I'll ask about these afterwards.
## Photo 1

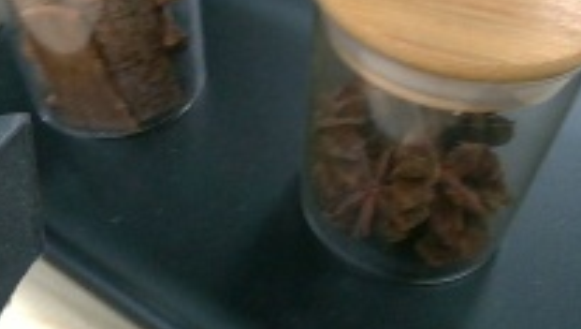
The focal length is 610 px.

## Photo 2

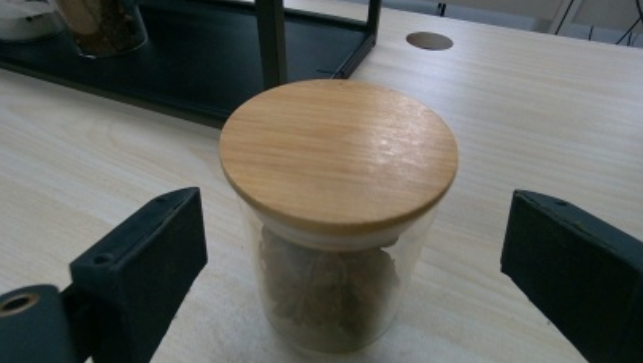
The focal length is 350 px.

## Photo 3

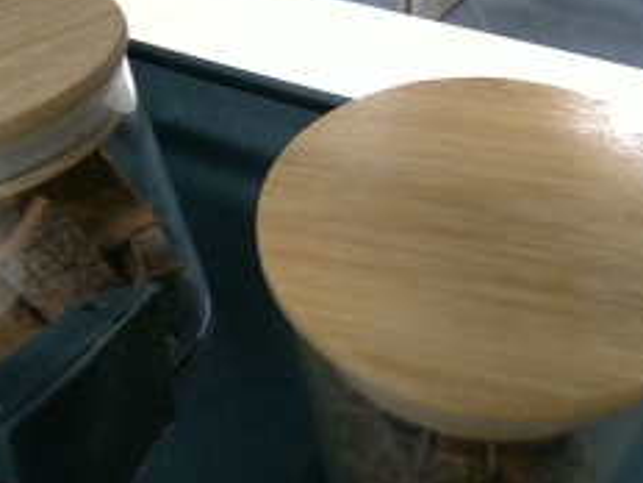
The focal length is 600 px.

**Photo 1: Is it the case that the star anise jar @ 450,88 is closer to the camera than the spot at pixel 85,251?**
yes

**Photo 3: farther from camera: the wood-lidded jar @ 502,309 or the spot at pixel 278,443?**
Looking at the wood-lidded jar @ 502,309 and the spot at pixel 278,443, the one further back is the spot at pixel 278,443.

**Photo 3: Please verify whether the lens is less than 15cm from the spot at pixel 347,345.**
yes

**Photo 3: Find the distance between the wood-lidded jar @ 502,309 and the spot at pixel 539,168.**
As the crow flies, the wood-lidded jar @ 502,309 to the spot at pixel 539,168 is 2.9cm.

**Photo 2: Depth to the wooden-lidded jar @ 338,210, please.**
The wooden-lidded jar @ 338,210 appears at a camera distance of 8.1cm.

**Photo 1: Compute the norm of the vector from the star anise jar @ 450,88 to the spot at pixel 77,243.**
Straight-line distance, the star anise jar @ 450,88 to the spot at pixel 77,243: 12.0cm.

